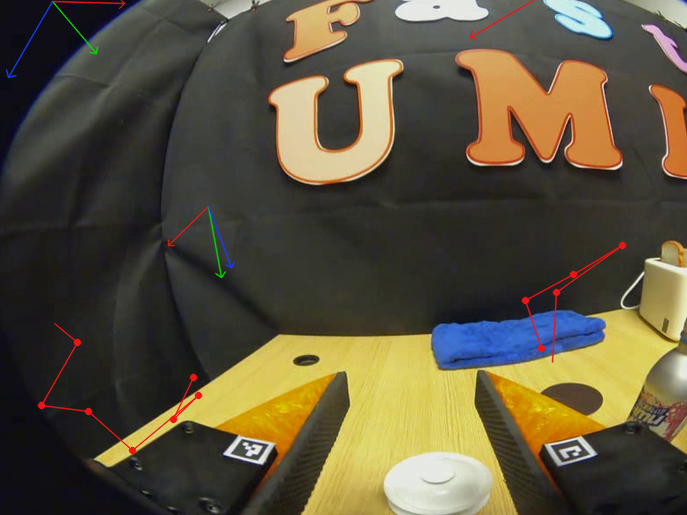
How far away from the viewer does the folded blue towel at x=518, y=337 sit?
Approx. 42.5 centimeters.
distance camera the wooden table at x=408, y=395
Approx. 37.6 centimeters.
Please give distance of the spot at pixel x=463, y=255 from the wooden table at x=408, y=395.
Approx. 33.2 centimeters.
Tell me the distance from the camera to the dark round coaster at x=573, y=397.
Approx. 23.6 centimeters.
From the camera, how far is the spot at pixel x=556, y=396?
Approx. 25.5 centimeters.
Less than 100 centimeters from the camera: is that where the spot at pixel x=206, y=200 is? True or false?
True.
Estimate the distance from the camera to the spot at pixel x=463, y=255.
Approx. 53.8 centimeters.
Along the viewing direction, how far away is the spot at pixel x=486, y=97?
Approx. 42.7 centimeters.
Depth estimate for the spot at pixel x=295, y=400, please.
Approx. 11.8 centimeters.
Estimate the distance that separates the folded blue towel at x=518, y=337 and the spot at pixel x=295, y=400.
Approx. 46.6 centimeters.
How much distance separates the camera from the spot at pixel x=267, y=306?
Approx. 70.5 centimeters.
